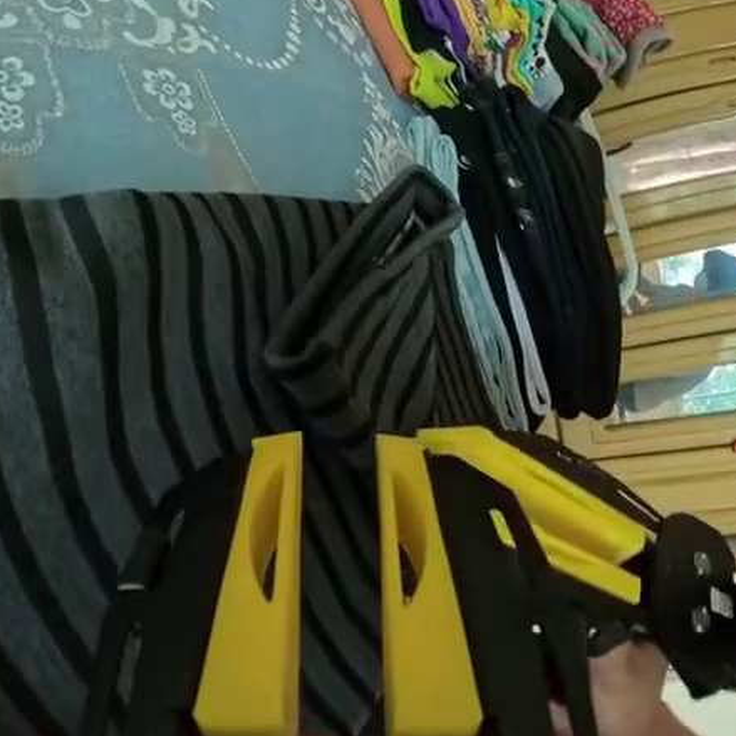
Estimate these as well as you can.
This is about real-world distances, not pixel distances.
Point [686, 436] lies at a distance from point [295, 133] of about 2295 mm.
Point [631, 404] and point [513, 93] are 1891 mm apart.
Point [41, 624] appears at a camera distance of 166 mm.
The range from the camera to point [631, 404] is 2197 mm.
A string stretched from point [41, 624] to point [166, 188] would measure 343 mm.
